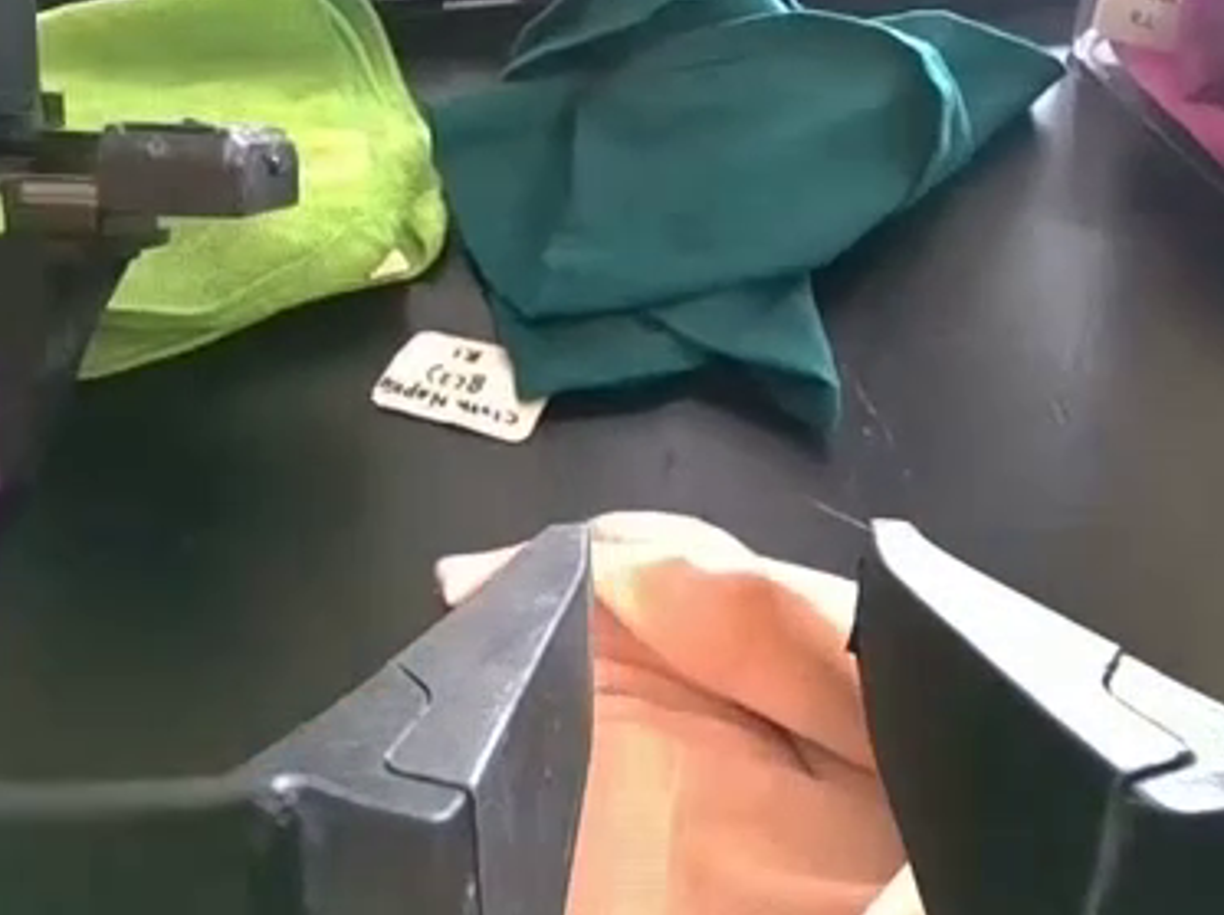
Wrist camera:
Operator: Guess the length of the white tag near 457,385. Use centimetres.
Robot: 4.7
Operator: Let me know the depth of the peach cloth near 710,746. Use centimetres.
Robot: 20.1
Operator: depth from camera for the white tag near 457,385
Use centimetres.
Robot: 31.2
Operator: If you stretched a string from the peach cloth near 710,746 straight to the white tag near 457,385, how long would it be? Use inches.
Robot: 5.7
